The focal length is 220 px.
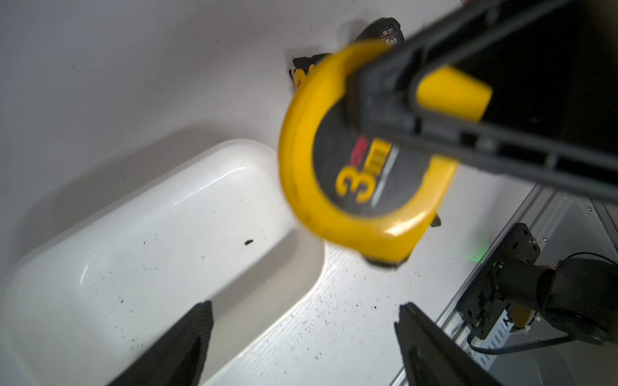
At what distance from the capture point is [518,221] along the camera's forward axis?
15.78 inches

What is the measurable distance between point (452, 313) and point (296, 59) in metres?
0.424

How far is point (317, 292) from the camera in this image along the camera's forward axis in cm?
28.8

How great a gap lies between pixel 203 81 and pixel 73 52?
127 mm

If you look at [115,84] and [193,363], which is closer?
[193,363]

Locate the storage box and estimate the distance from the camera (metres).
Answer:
[234,147], 0.206 metres

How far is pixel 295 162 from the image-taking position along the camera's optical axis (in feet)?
0.205

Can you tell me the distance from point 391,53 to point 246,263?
0.256 meters

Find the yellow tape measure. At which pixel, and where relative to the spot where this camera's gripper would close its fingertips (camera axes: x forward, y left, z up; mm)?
(361,187), offset (-29, -17, 51)

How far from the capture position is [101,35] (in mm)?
235

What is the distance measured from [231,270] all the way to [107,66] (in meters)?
0.252

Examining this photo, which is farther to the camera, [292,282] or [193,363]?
[292,282]

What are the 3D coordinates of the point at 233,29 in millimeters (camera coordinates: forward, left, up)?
(274, 91, 189)

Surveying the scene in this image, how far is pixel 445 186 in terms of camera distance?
0.226ft

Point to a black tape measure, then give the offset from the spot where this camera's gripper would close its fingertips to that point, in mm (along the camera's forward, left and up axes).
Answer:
[385,30], offset (189, -104, 246)

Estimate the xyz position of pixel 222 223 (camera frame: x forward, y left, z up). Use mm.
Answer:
(257, 99, -38)

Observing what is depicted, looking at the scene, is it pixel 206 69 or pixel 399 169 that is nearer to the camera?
pixel 399 169

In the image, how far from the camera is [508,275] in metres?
0.347

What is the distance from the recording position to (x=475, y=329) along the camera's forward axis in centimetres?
33.6

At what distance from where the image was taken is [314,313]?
0.286m
